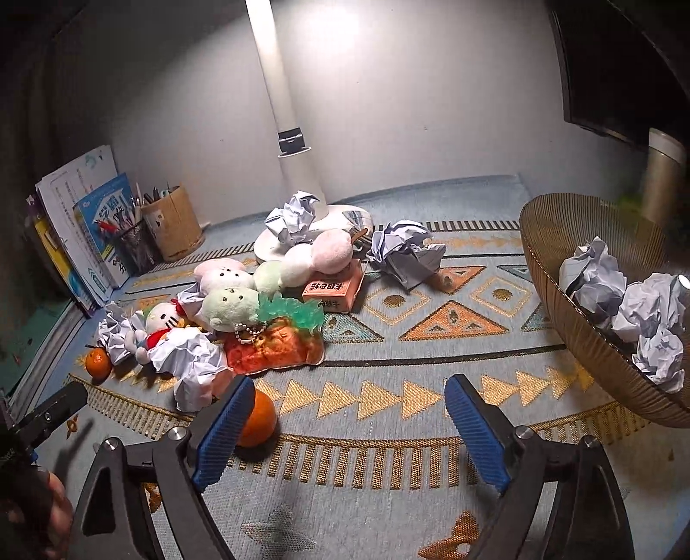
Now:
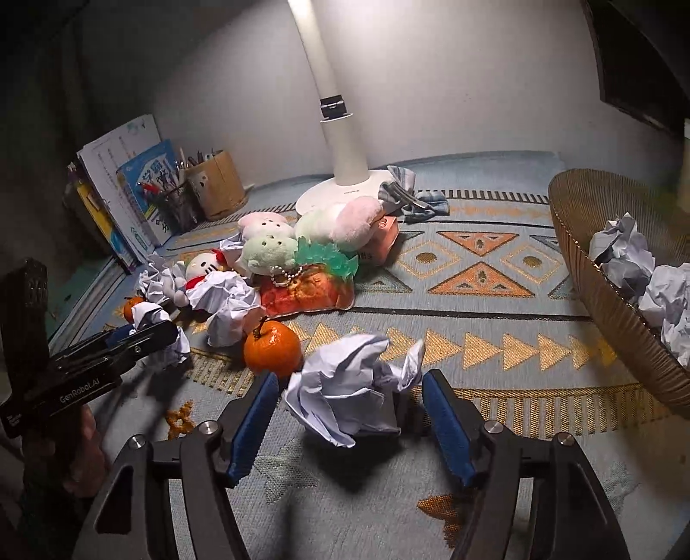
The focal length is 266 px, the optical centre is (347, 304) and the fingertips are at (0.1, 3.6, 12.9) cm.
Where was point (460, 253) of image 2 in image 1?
[428, 292]
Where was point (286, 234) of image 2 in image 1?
[246, 284]
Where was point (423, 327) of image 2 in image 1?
[399, 377]
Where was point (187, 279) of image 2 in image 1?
[148, 333]
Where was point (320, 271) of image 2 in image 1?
[286, 325]
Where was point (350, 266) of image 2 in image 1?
[316, 317]
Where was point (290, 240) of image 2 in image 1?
[251, 292]
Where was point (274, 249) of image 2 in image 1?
[235, 305]
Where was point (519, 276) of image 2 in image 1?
[491, 312]
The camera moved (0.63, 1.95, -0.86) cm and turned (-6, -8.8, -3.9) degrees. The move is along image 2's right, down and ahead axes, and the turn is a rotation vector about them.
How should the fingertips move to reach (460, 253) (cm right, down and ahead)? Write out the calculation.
Same point in image 1: (428, 292)
Lens distortion: too large to triangulate
Depth ≈ 22.6 cm
Right of the camera ≈ 10.4 cm
Down from the camera ≈ -4.8 cm
Offset = (right, down, depth) - fingertips = (10.4, -4.8, 22.6) - (0.1, 3.6, 12.9) = (10.3, -8.4, 9.7) cm
Between the fingers? no
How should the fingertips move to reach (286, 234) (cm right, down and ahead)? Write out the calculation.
Same point in image 1: (246, 284)
Lens distortion: too large to triangulate
Depth ≈ 22.2 cm
Right of the camera ≈ -5.4 cm
Down from the camera ≈ -6.2 cm
Offset = (right, down, depth) - fingertips = (-5.4, -6.2, 22.2) - (0.1, 3.6, 12.9) = (-5.5, -9.8, 9.3) cm
Between the fingers? no
